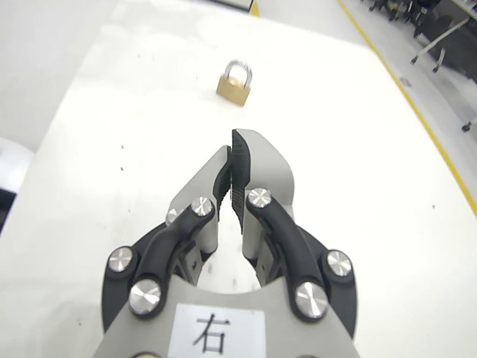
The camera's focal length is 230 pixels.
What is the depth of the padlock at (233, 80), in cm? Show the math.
True size ~ 4.1 cm
Endpoints: (222, 75), (249, 87)
Size in pixels = sqrt((249 - 222)**2 + (87 - 75)**2) = 30 px
Distance from the camera = focal length * true size / size in pixels = 230 * 4.1 / 30 = 31.4 cm
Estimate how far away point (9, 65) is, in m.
1.090
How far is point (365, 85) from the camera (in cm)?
44.0
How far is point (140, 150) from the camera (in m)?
0.250
